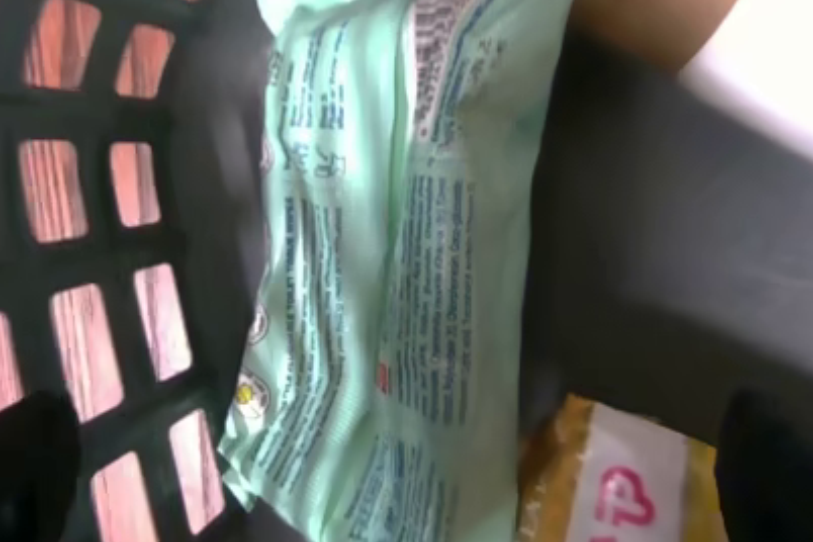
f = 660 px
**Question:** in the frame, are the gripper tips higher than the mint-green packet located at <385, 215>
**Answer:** No.

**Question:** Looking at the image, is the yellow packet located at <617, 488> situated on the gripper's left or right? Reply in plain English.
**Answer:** The yellow packet located at <617, 488> is positioned to the gripper's right.

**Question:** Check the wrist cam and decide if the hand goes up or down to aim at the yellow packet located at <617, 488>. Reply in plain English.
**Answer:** In this camera frame, the fingers aim at the yellow packet located at <617, 488> once they move down.

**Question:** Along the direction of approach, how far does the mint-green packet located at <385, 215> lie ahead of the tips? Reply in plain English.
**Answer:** For the fingertips to be even with the mint-green packet located at <385, 215>, the arm must advance 0.038m.

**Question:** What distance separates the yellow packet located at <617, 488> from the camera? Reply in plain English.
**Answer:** The camera sees the yellow packet located at <617, 488> at a depth of 0.110m.

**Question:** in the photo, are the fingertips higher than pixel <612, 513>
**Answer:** Yes.

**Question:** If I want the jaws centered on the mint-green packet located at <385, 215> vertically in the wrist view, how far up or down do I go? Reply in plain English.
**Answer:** For the arm to point straight at the mint-green packet located at <385, 215>, its up/down shift in the gripper's own frame is 0.015m up.

